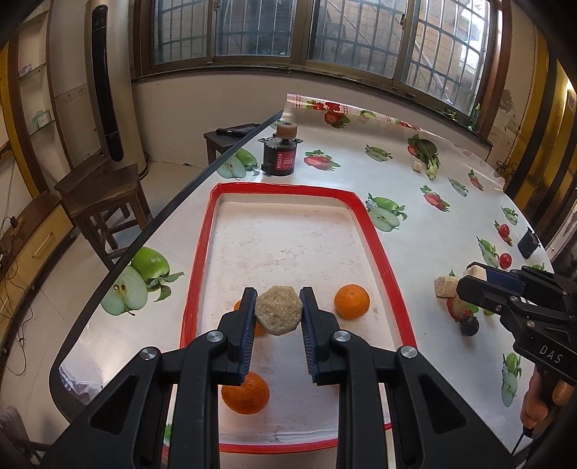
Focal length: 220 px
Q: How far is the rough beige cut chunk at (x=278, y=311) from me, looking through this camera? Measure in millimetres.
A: About 102 mm
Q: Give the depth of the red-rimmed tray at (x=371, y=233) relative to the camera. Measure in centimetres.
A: About 26.8 cm
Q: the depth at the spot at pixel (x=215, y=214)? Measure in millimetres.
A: About 288 mm
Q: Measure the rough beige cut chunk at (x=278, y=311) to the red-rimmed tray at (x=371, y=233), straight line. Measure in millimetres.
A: About 209 mm
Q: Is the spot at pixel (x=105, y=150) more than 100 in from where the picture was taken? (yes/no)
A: No
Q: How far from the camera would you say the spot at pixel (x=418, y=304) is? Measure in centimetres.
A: About 22.4 cm
